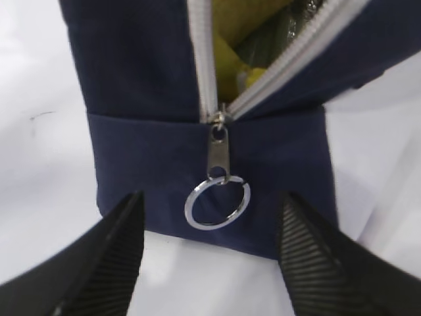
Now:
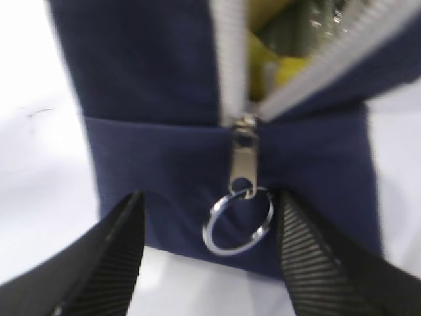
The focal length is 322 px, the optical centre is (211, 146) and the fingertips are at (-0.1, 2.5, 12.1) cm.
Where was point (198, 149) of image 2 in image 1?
[183, 140]
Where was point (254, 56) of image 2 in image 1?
[231, 66]
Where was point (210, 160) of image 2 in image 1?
[192, 149]
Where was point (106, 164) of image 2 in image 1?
[107, 154]
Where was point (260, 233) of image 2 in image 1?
[234, 214]
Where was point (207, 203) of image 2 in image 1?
[190, 186]
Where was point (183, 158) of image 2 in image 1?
[170, 147]
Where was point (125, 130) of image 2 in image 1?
[122, 124]
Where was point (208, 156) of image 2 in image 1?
[190, 146]
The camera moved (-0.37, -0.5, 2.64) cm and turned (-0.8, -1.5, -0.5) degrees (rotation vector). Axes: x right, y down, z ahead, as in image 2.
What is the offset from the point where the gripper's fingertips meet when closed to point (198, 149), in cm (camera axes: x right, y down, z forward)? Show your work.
Match in image 1: (183, 140)
Lens distortion: small
Without the rotation = (183, 140) rotated by (0.8, 1.5, 0.5) degrees = (192, 135)
Parallax in y = 135 - 149 = -14 px
Pixels from centre = 135 - 146 = -11 px
Depth = (focal length · move down - pixels from centre · move ahead) / parallax = (322 · (-0.5) - (-11) · 2.64) / (-14) = (-161 - (-29.04)) / (-14) = -131.96 / (-14) = 9.4 cm
Right of the camera = (x - centre x) · depth / focal length = (198 - 211) · 9.4 / 322 = -0.4 cm
Down from the camera = (y - centre y) · depth / focal length = (149 - 146) · 9.4 / 322 = 0.1 cm
Offset = (right, down, depth) - fingertips = (-0.4, 0.1, 9.4) - (-0.1, 2.5, 12.1) = (-0.3, -2.4, -2.7) cm
Between the fingers? no
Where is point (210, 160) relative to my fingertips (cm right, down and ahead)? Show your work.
Match in image 1: (192, 149)
Lens distortion: small, but there's too little parallax to triangulate reliably
Estimated depth ≈ 10.7 cm
Right of the camera = (x - centre x) · depth / focal length = (210 - 211) · 10.7 / 322 = 0.0 cm
Down from the camera = (y - centre y) · depth / focal length = (160 - 146) · 10.7 / 322 = 0.5 cm
Offset = (right, down, depth) - fingertips = (0.0, 0.5, 10.7) - (-0.1, 2.5, 12.1) = (0.1, -2.0, -1.4) cm
Between the fingers? no
